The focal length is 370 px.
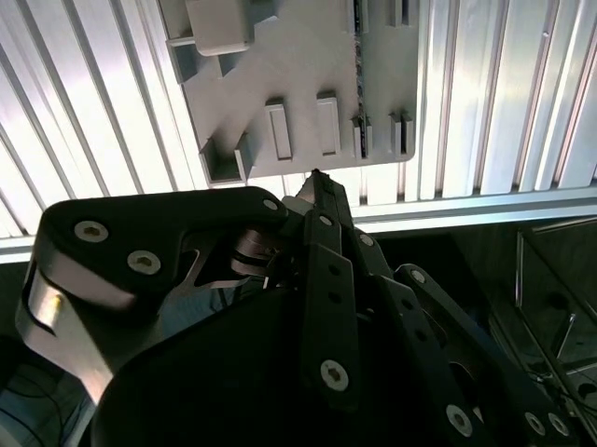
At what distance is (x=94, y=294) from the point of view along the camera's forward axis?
72mm

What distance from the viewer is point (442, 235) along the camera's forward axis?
4.420 ft

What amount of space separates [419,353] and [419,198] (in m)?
0.34

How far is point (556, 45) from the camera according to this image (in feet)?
1.01

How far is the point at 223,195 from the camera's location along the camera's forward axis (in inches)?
4.26

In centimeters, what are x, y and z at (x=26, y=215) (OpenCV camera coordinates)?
(-31.0, -0.6, 41.8)

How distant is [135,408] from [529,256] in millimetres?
1485

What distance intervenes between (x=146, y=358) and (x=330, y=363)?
0.110 feet

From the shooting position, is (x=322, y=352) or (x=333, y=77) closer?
(x=322, y=352)

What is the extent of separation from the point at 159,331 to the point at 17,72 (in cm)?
37.8

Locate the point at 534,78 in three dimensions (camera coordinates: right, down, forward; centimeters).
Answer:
(21.0, -12.6, 32.4)

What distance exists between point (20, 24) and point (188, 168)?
7.18 inches

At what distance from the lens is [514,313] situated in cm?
148.8

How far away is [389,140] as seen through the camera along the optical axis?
0.35m

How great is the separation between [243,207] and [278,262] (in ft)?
0.07

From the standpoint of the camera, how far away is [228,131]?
0.35 m

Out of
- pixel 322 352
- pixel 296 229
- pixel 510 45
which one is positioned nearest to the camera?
pixel 322 352

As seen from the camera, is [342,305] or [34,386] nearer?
[342,305]

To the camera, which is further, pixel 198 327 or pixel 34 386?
pixel 34 386

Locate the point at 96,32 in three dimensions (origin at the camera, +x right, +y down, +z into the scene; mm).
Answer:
(-173, -162, 314)

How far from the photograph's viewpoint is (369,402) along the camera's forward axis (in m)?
0.07

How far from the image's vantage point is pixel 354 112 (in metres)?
0.34

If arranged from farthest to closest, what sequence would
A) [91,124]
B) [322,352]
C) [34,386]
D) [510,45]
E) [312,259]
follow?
1. [34,386]
2. [91,124]
3. [510,45]
4. [312,259]
5. [322,352]
